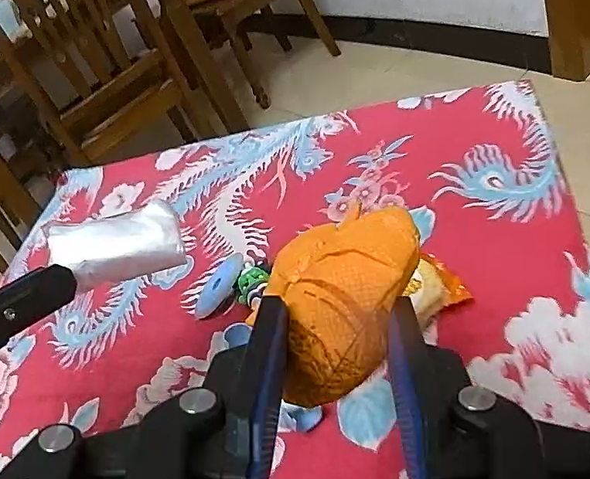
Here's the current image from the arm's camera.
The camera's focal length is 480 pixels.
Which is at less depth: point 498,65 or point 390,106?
point 390,106
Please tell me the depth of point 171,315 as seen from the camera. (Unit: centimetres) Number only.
33.9
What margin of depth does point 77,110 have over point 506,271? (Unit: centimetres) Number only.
80.9
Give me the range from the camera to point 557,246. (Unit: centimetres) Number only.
24.6
